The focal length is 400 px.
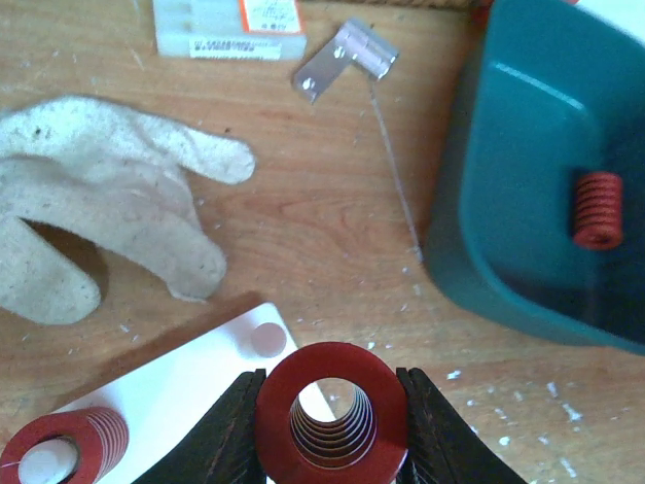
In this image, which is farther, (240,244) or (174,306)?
(240,244)

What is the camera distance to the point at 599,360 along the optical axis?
0.903ft

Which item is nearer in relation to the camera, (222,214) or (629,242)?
(222,214)

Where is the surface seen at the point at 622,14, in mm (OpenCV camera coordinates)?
(268, -203, 353)

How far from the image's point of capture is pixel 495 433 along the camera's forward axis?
0.24m

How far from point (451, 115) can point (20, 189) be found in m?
0.27

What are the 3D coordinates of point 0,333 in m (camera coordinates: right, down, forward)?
(-0.155, 0.044, 0.193)

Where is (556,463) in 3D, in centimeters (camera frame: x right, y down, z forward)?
(14.5, 13.8, 24.2)

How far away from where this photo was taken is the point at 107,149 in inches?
8.13

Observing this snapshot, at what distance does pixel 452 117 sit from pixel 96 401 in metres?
0.28

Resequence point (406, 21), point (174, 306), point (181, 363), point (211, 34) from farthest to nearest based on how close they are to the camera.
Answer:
point (406, 21), point (211, 34), point (174, 306), point (181, 363)

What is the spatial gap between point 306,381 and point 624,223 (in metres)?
0.32

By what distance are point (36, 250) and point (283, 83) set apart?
18.3cm

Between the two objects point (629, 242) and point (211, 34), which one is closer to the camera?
point (211, 34)

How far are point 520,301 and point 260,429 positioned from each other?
0.16 metres

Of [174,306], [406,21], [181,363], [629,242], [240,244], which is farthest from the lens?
[406,21]

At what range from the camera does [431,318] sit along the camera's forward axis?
0.829ft

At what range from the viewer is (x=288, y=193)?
25.6 cm

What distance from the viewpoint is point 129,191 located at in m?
0.18

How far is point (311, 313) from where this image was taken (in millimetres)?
235

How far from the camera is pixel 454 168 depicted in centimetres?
23.4

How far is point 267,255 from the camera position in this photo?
23.9 cm

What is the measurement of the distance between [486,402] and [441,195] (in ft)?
0.43
